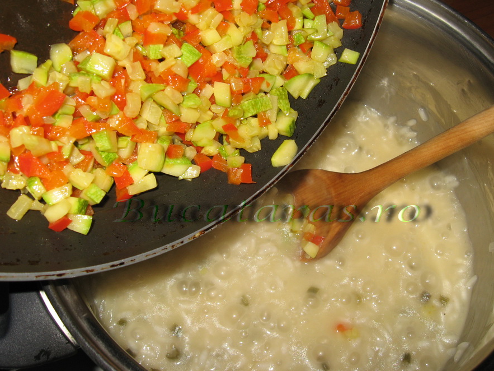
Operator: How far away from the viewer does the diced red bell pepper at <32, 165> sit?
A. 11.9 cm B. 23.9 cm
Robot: B. 23.9 cm
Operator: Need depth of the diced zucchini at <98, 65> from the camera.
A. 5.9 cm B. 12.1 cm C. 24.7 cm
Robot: C. 24.7 cm
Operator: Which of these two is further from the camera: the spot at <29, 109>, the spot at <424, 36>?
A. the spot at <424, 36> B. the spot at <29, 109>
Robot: A. the spot at <424, 36>
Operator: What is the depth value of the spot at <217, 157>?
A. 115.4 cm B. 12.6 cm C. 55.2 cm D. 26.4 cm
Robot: D. 26.4 cm
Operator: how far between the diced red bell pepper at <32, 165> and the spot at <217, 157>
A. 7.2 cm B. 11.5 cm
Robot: A. 7.2 cm
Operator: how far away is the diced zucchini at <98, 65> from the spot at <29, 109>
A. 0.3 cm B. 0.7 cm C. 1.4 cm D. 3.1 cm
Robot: D. 3.1 cm
